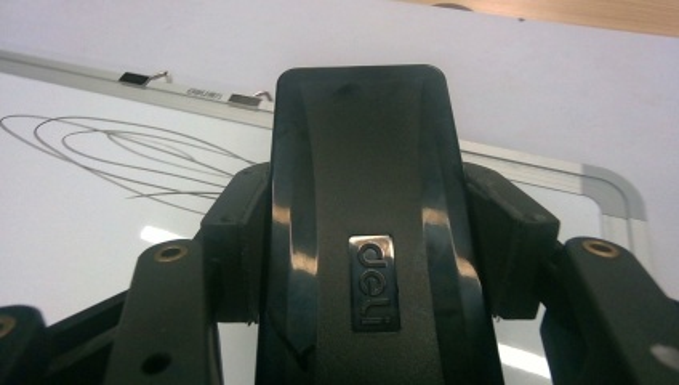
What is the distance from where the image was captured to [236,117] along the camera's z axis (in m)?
0.19

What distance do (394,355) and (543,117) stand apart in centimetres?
18.2

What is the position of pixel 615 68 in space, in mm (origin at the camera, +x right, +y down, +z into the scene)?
(174, -79, 216)

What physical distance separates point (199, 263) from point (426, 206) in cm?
5.2

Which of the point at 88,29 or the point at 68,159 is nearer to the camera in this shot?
the point at 68,159

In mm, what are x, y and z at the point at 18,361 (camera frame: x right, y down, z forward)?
(-45, 23, 48)

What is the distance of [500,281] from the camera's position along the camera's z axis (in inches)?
2.96

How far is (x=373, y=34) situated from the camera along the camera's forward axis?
0.24 m

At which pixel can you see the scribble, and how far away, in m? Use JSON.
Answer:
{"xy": [120, 153], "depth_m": 0.185}

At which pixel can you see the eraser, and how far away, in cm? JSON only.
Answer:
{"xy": [364, 183], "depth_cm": 8.6}

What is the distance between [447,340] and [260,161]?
0.434ft

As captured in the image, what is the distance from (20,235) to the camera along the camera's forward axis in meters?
0.16

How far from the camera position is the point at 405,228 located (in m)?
0.08

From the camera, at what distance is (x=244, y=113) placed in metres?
0.19

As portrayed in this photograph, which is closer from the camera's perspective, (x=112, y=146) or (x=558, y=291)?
(x=558, y=291)

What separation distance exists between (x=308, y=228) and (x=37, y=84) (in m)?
0.24

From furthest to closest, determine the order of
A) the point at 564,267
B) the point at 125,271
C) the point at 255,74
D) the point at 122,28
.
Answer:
the point at 122,28, the point at 255,74, the point at 125,271, the point at 564,267

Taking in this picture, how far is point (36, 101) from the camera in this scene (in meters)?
0.21

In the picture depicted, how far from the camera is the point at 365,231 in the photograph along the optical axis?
0.265 feet
